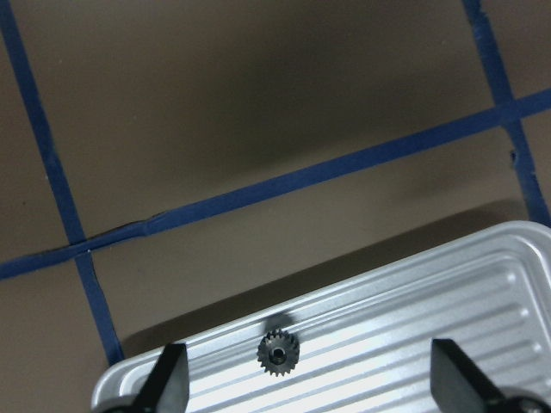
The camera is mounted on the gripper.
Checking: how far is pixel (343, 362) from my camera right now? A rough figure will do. 21 cm
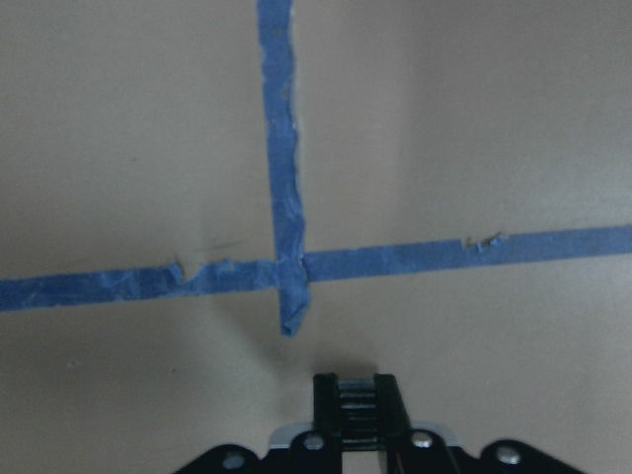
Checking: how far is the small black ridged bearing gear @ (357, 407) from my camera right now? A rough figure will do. 14 cm
